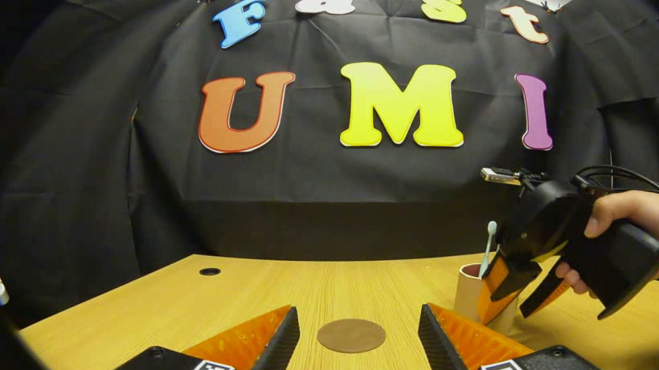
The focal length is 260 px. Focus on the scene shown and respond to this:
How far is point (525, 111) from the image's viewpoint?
1.967 ft

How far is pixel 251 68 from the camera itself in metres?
0.68

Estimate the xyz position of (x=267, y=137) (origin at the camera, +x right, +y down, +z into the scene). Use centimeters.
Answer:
(-16.5, -14.2, 65.3)

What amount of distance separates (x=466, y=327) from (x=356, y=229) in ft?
1.74

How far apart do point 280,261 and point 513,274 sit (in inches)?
21.60

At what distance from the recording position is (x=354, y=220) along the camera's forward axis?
0.63m

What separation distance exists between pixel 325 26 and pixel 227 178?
625 millimetres

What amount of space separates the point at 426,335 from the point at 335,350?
6.64 inches

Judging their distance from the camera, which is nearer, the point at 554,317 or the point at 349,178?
the point at 554,317

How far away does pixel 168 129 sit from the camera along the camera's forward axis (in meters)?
0.64

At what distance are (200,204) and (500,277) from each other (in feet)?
2.21

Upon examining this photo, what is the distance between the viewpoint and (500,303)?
196 mm

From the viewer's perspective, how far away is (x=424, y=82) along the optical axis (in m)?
0.66

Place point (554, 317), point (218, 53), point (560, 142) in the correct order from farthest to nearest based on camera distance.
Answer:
1. point (218, 53)
2. point (560, 142)
3. point (554, 317)

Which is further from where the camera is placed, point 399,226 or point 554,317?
point 399,226

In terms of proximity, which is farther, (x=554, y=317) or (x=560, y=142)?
(x=560, y=142)

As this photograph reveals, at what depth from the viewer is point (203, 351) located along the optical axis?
81 mm

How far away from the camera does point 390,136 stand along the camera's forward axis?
64.7 centimetres

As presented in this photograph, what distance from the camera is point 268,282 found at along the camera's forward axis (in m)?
0.46

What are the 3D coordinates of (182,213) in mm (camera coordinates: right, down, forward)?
(-412, 81, 630)

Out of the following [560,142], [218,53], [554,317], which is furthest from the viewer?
[218,53]

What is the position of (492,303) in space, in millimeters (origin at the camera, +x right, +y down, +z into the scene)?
(164, 137, 197)

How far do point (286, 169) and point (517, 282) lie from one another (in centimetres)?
56.4
